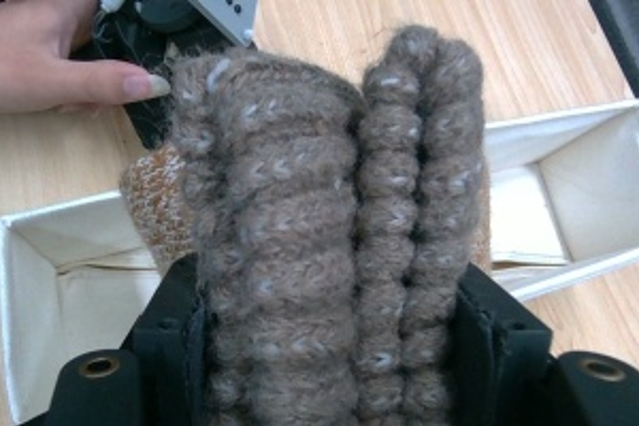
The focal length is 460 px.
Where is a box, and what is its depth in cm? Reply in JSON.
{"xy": [593, 209], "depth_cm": 35.1}
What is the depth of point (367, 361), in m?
0.080
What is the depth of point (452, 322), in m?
0.083
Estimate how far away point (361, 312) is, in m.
0.080
